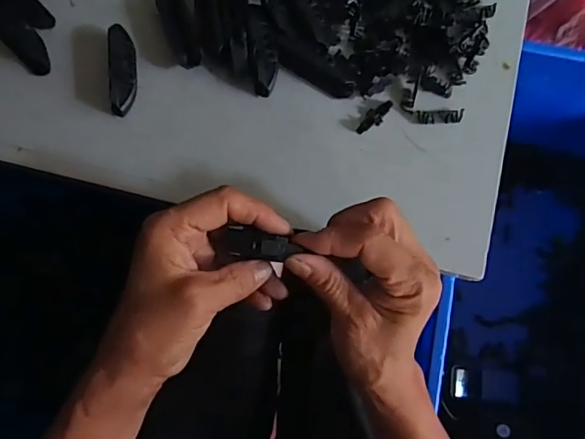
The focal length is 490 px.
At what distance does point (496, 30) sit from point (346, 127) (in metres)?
0.149

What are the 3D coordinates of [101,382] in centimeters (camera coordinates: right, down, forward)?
(-10.3, 8.7, 26.1)

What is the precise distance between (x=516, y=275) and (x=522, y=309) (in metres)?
0.064

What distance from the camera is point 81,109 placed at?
38.4 centimetres

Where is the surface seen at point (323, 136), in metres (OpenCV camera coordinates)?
(0.024, -0.065, 0.383)

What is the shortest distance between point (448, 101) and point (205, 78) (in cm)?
19.4

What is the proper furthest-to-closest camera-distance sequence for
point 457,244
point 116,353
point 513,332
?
1. point 513,332
2. point 457,244
3. point 116,353

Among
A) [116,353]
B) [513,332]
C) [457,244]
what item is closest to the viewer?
[116,353]

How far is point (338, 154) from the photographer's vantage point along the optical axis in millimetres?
381

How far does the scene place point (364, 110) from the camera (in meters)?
0.383

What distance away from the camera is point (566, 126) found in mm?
788

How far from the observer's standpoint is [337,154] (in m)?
0.381

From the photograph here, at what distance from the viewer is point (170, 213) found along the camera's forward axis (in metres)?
0.271

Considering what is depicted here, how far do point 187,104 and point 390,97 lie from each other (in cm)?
16.1

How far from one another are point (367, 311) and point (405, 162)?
14.7 centimetres

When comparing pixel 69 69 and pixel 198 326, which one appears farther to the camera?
pixel 69 69

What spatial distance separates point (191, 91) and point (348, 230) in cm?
18.9

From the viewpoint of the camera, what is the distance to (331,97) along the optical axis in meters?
0.385

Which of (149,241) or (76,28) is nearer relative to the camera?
(149,241)

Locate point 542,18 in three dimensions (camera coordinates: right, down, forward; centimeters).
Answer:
(43.0, -34.5, 83.8)

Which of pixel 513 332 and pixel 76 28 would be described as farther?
pixel 513 332

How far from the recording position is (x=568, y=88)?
0.732 m

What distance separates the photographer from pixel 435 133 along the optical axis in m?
0.380
